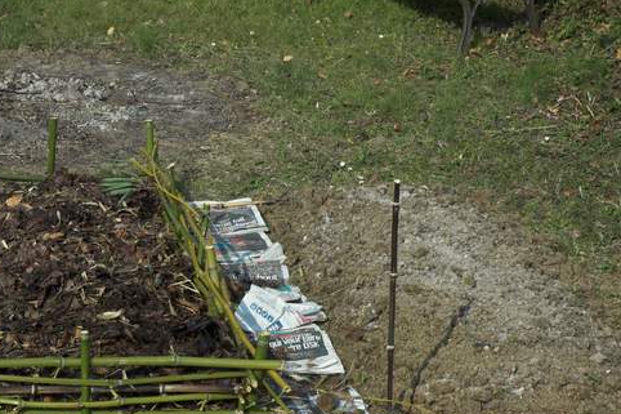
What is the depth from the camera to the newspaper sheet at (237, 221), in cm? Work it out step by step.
Edges: (208, 221), (262, 217)
Physical size across the view ≈ 28.2 cm
Size in pixels = √((262 - 208)² + (221 - 217)²) = 54 px
Focal length ≈ 950 px
Depth = focal length × physical size / size in pixels = 950 × 28.2 / 54 = 496.1 cm
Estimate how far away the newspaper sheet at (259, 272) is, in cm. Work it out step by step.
Edges: (224, 272), (288, 272)
Physical size across the view ≈ 30.4 cm
Size in pixels = 288 - 224 = 64 px
Depth = focal length × physical size / size in pixels = 950 × 30.4 / 64 = 451.2 cm
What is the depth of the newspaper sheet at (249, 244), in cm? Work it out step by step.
Edges: (215, 250), (276, 243)
Physical size across the view ≈ 30.4 cm
Size in pixels = √((276 - 215)² + (250 - 243)²) = 61 px
Depth = focal length × physical size / size in pixels = 950 × 30.4 / 61 = 473.4 cm
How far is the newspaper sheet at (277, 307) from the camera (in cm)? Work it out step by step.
Edges: (238, 303), (324, 320)
Physical size across the view ≈ 38.1 cm
Size in pixels = √((324 - 238)² + (320 - 303)²) = 88 px
Depth = focal length × physical size / size in pixels = 950 × 38.1 / 88 = 411.3 cm
